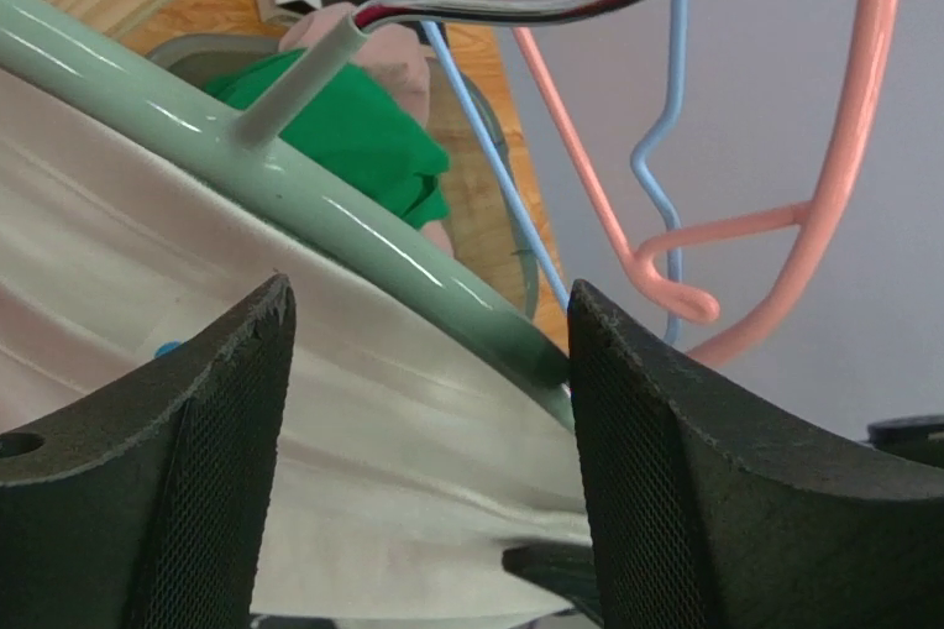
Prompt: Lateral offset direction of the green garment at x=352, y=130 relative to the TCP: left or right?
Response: left

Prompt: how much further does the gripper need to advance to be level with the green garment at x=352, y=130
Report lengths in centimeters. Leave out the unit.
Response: 28.1

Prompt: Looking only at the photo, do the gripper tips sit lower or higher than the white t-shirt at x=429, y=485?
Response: higher

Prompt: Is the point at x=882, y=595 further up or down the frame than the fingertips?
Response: down

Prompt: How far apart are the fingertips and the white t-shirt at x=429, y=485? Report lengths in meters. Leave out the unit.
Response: 0.075

